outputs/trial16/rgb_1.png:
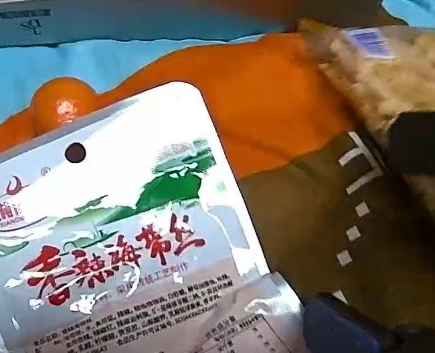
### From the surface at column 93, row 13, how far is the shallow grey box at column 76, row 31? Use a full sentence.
The direct distance between the surface at column 93, row 13 and the shallow grey box at column 76, row 31 works out to 0.6 inches.

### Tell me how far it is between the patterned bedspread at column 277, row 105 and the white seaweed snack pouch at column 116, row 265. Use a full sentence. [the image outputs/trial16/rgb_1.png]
The estimated distance from the white seaweed snack pouch at column 116, row 265 to the patterned bedspread at column 277, row 105 is 3.6 inches.

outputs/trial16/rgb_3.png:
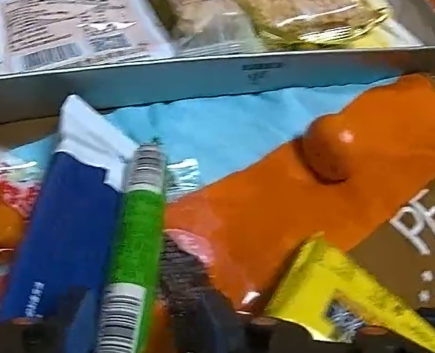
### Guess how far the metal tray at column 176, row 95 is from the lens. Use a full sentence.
Looking through the camera, the metal tray at column 176, row 95 is about 10.2 inches away.

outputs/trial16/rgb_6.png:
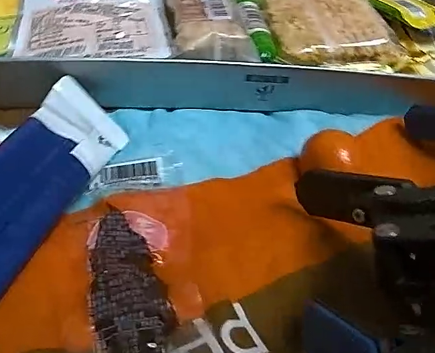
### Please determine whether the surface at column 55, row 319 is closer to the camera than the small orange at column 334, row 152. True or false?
true

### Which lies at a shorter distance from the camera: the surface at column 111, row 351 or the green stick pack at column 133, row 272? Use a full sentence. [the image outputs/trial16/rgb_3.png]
Of the surface at column 111, row 351 and the green stick pack at column 133, row 272, the one in front from the camera's view is the surface at column 111, row 351.

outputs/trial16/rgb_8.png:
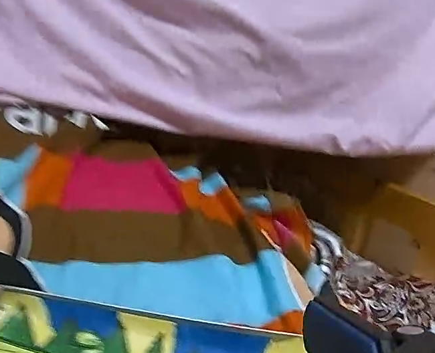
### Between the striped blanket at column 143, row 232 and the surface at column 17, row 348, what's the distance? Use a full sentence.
The surface at column 17, row 348 lies at a distance from the striped blanket at column 143, row 232 of about 7.8 inches.

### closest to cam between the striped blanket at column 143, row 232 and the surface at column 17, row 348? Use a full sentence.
Of the striped blanket at column 143, row 232 and the surface at column 17, row 348, the one in front from the camera's view is the surface at column 17, row 348.

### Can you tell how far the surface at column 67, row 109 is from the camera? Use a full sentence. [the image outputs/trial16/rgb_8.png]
The z-distance from the camera to the surface at column 67, row 109 is 24.7 inches.

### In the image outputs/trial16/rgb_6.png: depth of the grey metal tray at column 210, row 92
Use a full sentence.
The range from the camera to the grey metal tray at column 210, row 92 is 10.1 inches.

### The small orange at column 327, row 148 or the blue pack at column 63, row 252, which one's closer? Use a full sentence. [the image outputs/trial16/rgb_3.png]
Weighing the blue pack at column 63, row 252 against the small orange at column 327, row 148 for camera distance, the nearer is the blue pack.

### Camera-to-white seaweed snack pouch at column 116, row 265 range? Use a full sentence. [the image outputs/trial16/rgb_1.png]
From the lens, the white seaweed snack pouch at column 116, row 265 is about 5.8 inches away.

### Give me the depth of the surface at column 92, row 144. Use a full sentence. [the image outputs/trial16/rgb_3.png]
The distance from the camera to the surface at column 92, row 144 is 8.2 inches.

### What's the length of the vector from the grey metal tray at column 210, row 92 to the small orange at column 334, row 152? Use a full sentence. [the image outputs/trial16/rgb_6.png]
The direct distance between the grey metal tray at column 210, row 92 and the small orange at column 334, row 152 works out to 2.9 inches.

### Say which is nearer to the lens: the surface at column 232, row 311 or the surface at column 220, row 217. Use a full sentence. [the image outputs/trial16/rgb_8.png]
From the camera's viewpoint, the closer of the surface at column 232, row 311 and the surface at column 220, row 217 is the surface at column 232, row 311.

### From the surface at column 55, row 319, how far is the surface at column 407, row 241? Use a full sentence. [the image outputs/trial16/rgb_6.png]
The surface at column 55, row 319 and the surface at column 407, row 241 sit about 4.4 inches from each other.

